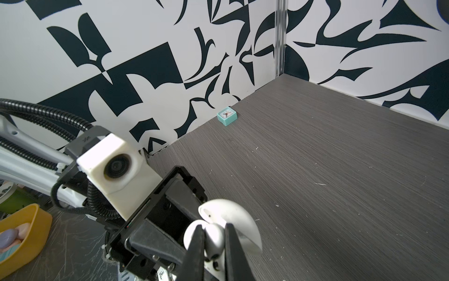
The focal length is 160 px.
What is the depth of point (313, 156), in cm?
43.1
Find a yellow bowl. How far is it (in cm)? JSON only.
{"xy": [31, 215], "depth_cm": 49.3}
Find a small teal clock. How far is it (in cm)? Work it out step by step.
Position in the image: (226, 116)
Endpoints: (219, 121), (234, 111)
Size in pixels = √((234 - 219)² + (121 - 111)²) = 18 px
Actual size ≈ 6.9 cm
Depth = focal length × actual size / size in pixels = 160 × 6.9 / 18 = 61.3 cm
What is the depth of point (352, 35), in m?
0.492
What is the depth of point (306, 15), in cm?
57.8
